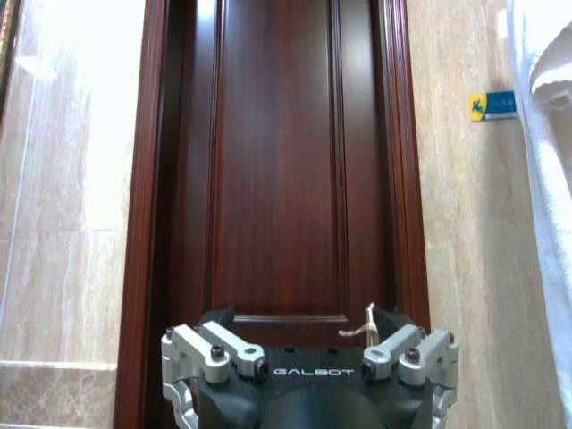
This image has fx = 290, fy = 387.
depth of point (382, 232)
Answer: 0.860 meters
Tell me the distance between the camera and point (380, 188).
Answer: 0.881 meters
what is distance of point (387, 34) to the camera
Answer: 0.889 meters
